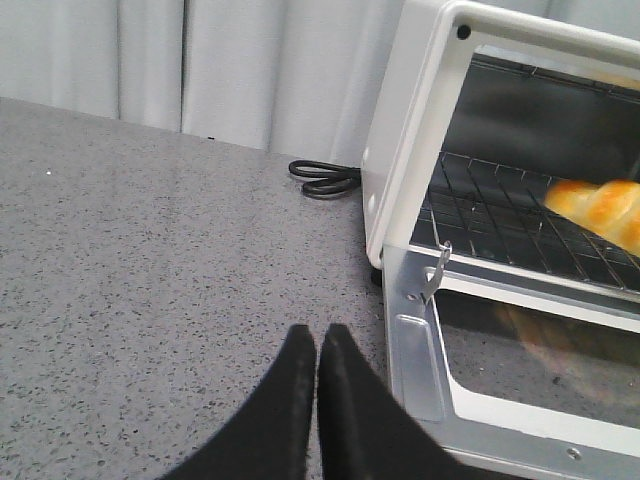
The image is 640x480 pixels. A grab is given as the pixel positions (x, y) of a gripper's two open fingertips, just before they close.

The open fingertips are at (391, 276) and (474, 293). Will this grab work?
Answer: Yes

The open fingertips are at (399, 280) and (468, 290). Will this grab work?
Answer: Yes

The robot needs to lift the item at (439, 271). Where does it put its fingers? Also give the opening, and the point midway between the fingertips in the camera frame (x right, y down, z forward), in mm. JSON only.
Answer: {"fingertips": [[409, 280], [455, 290]], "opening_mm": 29, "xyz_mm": [68, 41, 300]}

